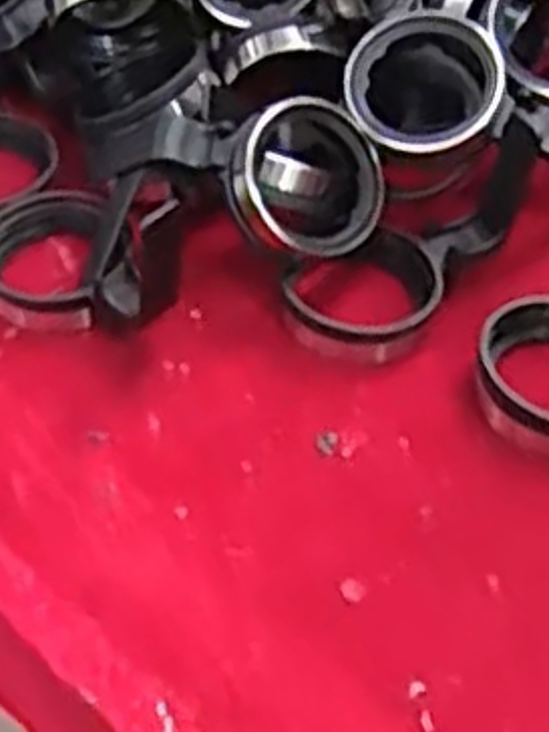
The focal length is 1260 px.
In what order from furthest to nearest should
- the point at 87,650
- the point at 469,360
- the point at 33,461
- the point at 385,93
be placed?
1. the point at 385,93
2. the point at 469,360
3. the point at 33,461
4. the point at 87,650

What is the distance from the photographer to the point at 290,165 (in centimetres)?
54.8

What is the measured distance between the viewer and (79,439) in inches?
19.96

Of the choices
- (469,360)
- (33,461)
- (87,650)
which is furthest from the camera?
(469,360)

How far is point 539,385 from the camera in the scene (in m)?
0.531

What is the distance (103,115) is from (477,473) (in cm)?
22.8

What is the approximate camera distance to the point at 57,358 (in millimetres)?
532

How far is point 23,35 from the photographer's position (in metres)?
0.599

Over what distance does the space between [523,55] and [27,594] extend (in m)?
0.388

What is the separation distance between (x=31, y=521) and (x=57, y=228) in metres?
0.152

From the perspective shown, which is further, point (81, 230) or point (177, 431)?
point (81, 230)

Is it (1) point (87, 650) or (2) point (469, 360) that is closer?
(1) point (87, 650)

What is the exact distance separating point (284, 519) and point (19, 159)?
240mm

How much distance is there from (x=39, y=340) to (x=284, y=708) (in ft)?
0.621

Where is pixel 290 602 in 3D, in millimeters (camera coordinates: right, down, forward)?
(5, 83, 467)

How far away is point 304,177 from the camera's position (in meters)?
0.552

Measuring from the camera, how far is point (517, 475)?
51.7cm

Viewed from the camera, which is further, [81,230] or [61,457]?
[81,230]

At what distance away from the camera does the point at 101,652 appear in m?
0.444

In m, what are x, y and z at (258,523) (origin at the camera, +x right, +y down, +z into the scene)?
(-0.007, 0.059, 0.488)

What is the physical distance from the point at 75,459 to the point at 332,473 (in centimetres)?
10.1

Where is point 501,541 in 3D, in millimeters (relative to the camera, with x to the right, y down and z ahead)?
(84, 64, 495)

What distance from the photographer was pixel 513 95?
0.554m
